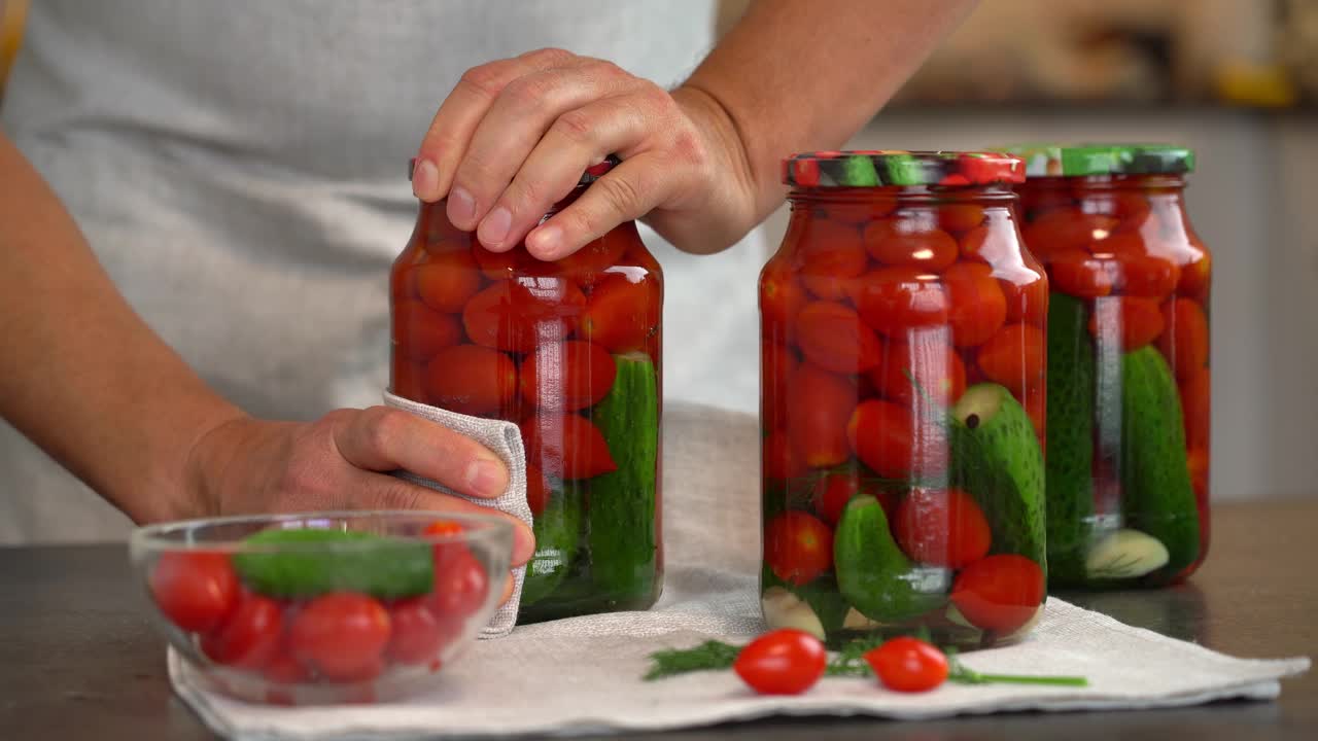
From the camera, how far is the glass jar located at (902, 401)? 80.5 cm from the camera.
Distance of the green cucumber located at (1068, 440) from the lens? Close to 93.4 cm.
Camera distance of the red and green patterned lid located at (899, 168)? That's 80.1 cm.
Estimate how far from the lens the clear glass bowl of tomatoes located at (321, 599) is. The depth is 71.7 cm.
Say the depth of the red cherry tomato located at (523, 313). About 85.8 cm.
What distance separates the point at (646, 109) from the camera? The point at (646, 109) sits about 91.7 cm away.
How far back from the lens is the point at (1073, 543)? 93.8 cm, roughly.
